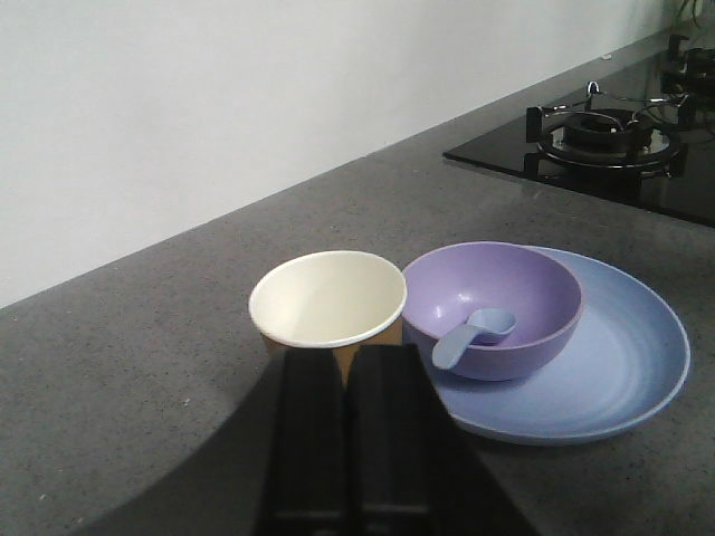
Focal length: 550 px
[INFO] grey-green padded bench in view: false
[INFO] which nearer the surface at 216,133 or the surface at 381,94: the surface at 216,133
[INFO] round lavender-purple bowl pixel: 525,295
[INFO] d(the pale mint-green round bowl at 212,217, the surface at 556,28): pale mint-green round bowl not visible
